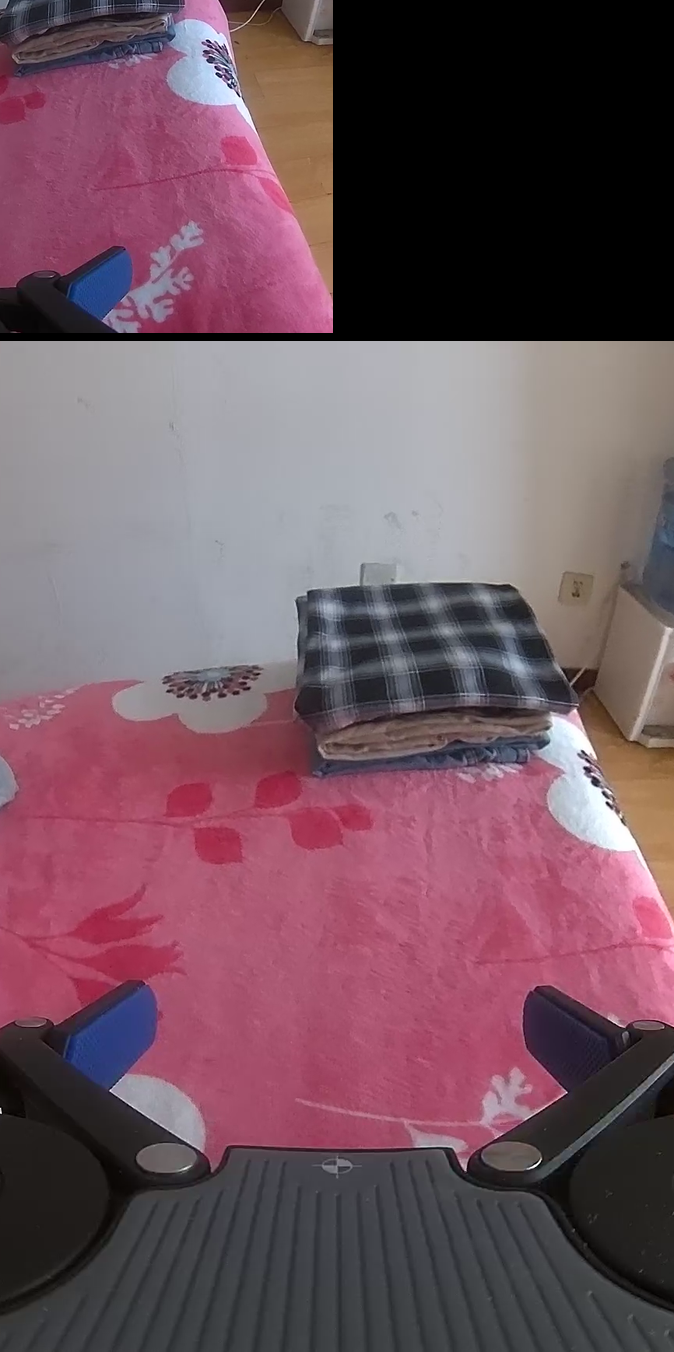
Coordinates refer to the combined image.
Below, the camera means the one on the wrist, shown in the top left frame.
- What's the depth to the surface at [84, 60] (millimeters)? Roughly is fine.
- 574 mm
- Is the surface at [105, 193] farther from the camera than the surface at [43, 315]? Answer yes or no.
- yes
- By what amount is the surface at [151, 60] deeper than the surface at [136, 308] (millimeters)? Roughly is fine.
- 211 mm
